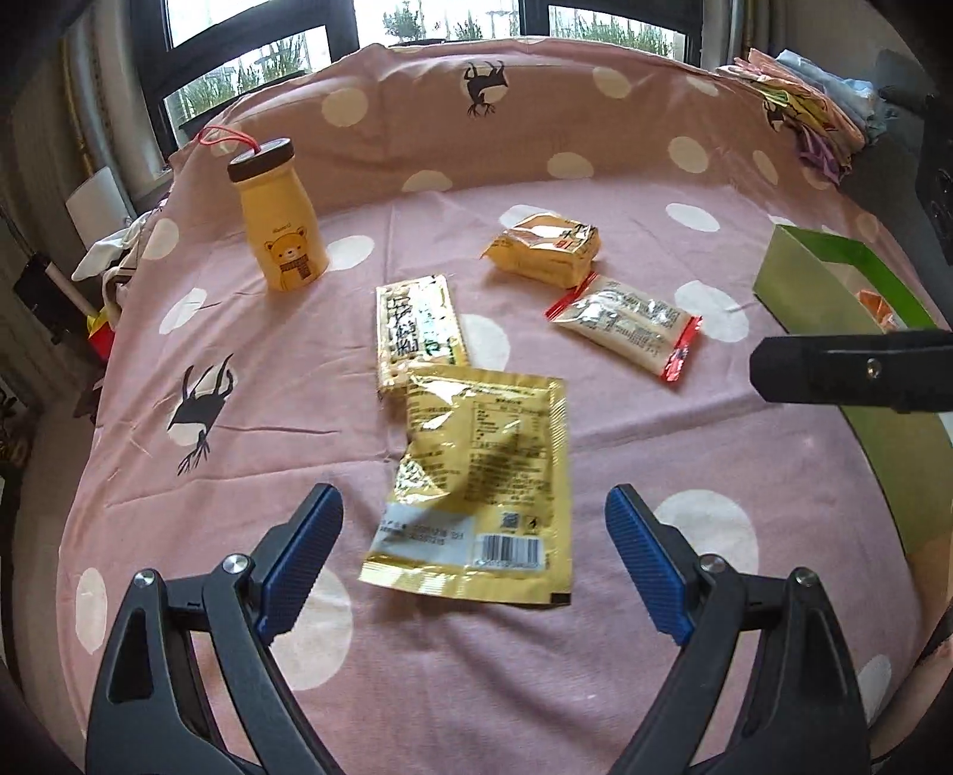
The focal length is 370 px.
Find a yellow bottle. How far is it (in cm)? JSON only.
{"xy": [283, 230], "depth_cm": 26.2}
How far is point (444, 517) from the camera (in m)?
0.158
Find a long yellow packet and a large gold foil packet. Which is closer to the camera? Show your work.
Long yellow packet: pixel (420, 334), depth: about 22.4 cm
Large gold foil packet: pixel (477, 483), depth: about 16.6 cm
Compare the depths: 16.6 < 22.4
Closer: large gold foil packet
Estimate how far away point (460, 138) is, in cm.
41.2
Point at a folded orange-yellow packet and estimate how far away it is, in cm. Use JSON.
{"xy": [545, 248], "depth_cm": 25.4}
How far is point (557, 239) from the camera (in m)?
0.263
